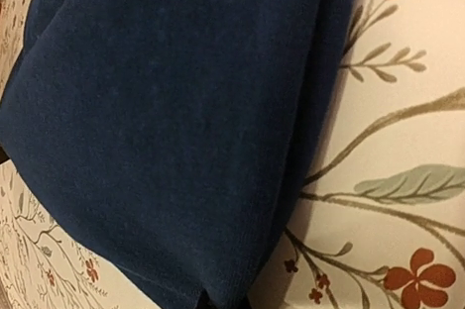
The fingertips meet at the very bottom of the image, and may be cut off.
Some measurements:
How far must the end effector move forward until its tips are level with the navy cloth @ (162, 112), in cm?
3.5 cm in the pointing direction.
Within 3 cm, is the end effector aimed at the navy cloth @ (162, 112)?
No
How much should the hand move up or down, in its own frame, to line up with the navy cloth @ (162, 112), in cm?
It's 4.7 cm up.
